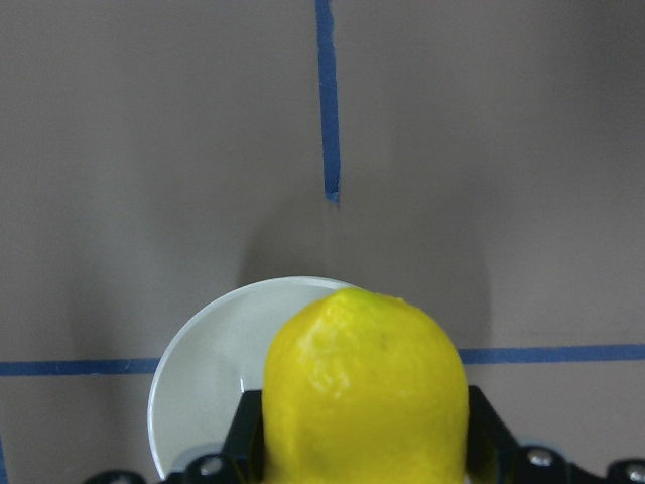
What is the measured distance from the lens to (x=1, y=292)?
30.4 centimetres

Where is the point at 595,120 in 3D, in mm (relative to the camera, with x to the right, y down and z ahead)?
(150, -68, 260)

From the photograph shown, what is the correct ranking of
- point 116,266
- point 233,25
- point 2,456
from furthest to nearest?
point 2,456 → point 116,266 → point 233,25

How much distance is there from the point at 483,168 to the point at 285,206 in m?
0.116

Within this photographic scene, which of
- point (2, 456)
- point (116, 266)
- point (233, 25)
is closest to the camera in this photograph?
point (233, 25)

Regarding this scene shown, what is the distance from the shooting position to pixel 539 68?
0.847 ft

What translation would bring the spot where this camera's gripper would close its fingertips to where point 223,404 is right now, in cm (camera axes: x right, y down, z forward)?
(-7.2, 4.0, 12.0)

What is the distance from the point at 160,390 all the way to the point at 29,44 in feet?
0.719

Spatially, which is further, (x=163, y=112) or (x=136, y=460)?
(x=136, y=460)

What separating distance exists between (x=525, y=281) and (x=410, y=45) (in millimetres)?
151

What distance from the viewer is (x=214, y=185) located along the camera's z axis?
0.926ft

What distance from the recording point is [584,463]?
0.289m

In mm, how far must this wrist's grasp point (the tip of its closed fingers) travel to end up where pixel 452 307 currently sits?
139

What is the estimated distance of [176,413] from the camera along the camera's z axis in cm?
24.8

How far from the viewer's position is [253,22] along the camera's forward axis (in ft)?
0.875

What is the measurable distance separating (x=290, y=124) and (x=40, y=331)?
8.32 inches

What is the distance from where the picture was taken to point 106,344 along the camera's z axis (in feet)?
0.996

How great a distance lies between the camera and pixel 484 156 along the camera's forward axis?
0.877ft

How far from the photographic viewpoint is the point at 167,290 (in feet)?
0.967

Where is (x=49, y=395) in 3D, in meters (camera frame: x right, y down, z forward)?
(-0.184, 0.103, 0.312)

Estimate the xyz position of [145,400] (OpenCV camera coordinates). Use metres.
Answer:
(-0.118, 0.104, 0.308)

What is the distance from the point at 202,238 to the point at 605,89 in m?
0.246

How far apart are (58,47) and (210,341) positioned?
0.643ft

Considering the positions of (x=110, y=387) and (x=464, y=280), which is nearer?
(x=464, y=280)

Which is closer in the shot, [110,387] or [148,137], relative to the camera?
[148,137]

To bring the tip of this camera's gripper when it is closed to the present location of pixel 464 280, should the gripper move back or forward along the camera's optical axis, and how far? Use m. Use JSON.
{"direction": "forward", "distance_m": 0.118}

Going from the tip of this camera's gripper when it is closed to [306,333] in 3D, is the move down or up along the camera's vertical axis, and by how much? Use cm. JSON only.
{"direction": "up", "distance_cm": 3.3}
